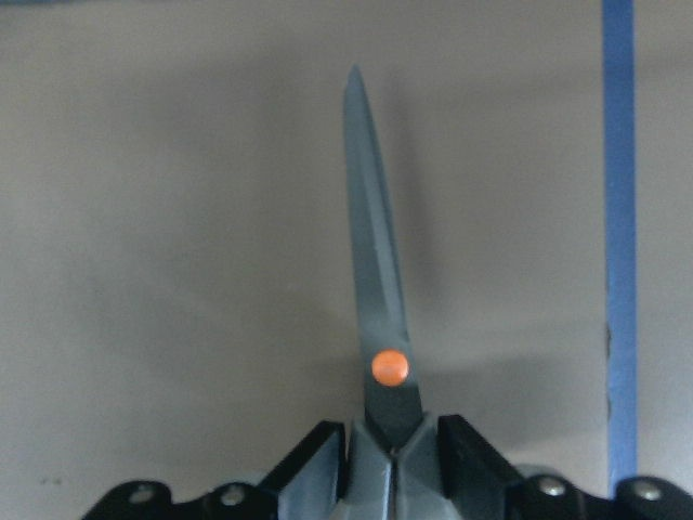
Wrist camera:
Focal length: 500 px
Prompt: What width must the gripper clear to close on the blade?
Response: 0.014 m

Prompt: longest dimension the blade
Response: 0.111 m

